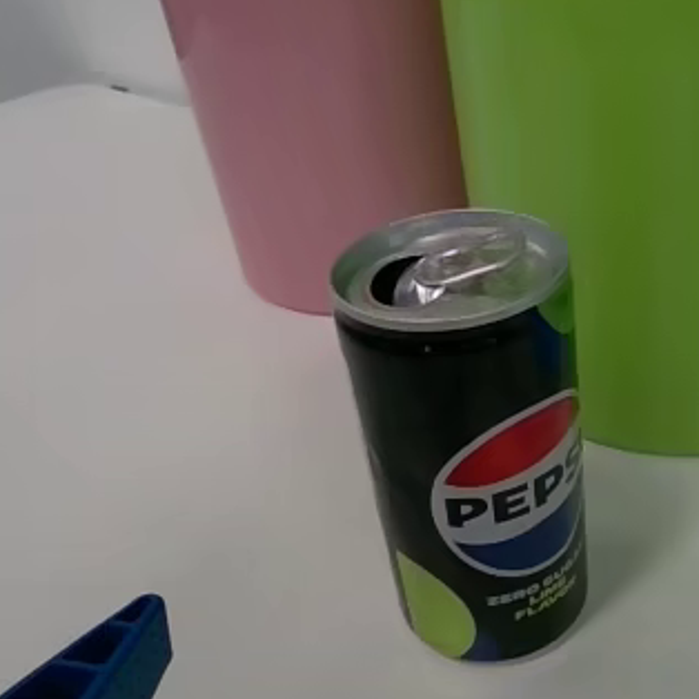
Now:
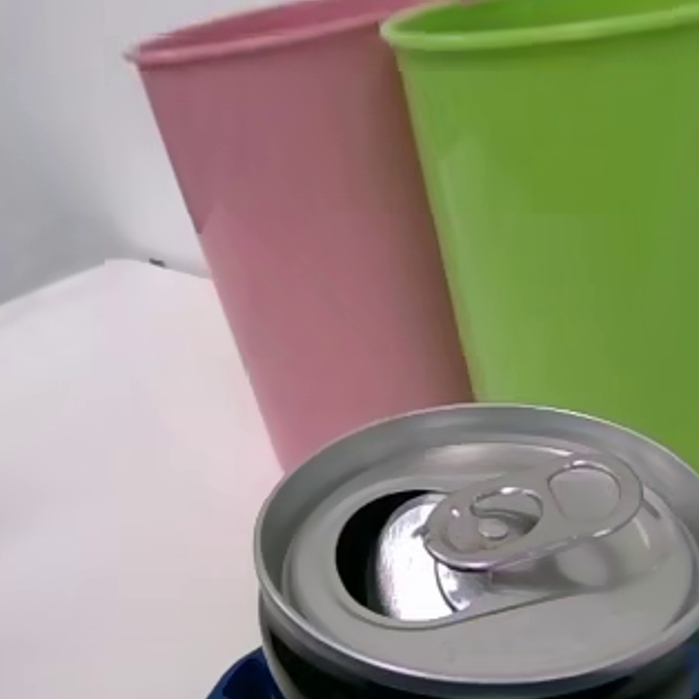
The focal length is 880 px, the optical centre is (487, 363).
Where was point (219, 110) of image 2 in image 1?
out of view
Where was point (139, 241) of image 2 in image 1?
[101, 65]
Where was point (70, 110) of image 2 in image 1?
out of view
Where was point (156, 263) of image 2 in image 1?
[119, 89]
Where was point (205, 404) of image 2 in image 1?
[163, 213]
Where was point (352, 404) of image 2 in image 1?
[321, 178]
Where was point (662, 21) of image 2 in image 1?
out of view
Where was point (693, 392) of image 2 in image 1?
out of view
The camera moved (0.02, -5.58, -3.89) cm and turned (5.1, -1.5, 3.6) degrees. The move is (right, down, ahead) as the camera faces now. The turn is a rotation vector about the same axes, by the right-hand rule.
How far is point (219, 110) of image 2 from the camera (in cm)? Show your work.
Match in image 1: out of view, so can't triangulate
Depth by eye ~ 33.1 cm
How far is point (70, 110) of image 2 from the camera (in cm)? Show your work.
Match in image 1: out of view, so can't triangulate
Depth by eye ~ 77.7 cm
